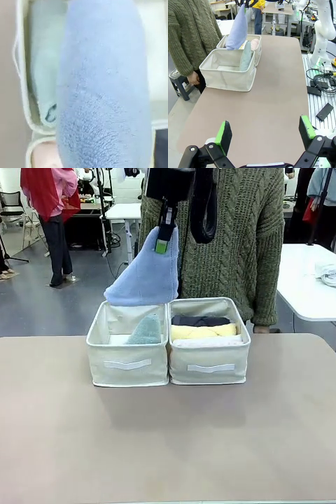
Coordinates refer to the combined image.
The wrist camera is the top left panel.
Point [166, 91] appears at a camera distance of 0.530 metres.
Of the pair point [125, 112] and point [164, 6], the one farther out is point [164, 6].
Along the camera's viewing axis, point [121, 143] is 0.138 metres out.
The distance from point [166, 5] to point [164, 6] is 0.008 metres.
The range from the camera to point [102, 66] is 0.166 metres.
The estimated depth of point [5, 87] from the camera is 0.497 metres.
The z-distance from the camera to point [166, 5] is 0.510 metres.
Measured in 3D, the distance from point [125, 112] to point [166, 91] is 0.403 metres.
